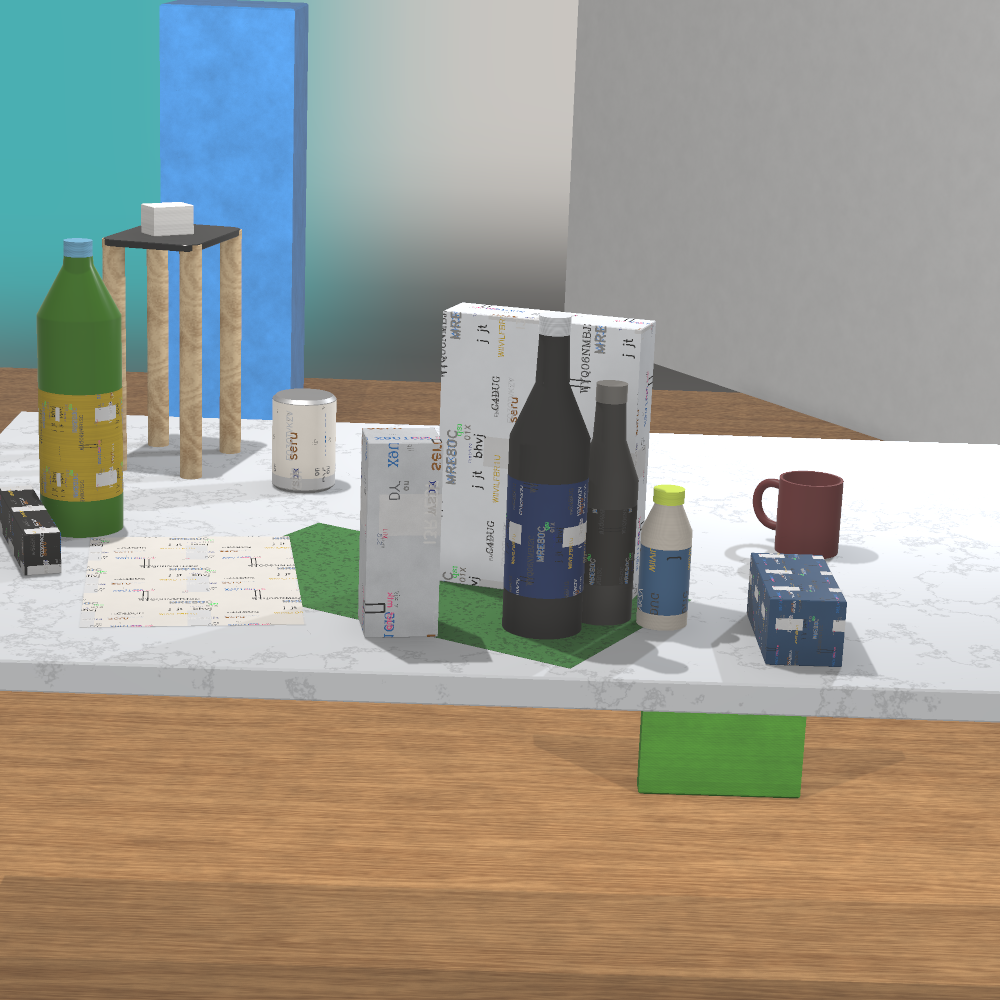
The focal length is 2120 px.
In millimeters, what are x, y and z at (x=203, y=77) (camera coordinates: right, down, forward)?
(-595, -848, 4245)

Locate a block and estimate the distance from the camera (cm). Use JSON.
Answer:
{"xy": [167, 219], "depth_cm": 248.0}

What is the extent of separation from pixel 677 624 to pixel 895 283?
13.652 ft

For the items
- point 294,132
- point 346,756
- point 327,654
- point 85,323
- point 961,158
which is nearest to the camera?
point 327,654

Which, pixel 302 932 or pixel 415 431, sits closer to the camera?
pixel 415 431

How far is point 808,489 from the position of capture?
2252 mm

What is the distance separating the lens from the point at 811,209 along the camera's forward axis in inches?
247.86

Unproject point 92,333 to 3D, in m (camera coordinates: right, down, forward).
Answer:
(-0.423, -0.173, 2.196)

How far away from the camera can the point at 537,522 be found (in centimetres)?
195.4

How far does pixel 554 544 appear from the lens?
1.959m

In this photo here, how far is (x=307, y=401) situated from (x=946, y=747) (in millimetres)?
1801

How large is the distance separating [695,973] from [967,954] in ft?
1.332

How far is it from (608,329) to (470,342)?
14.2 centimetres

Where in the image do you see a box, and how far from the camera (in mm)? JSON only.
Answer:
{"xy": [796, 610], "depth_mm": 1924}

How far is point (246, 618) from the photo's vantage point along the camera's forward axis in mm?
2009

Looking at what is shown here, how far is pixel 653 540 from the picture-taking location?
200.2cm

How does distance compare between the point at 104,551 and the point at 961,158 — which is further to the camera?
the point at 961,158

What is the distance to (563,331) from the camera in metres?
1.931

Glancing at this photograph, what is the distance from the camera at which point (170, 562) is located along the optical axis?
2174mm
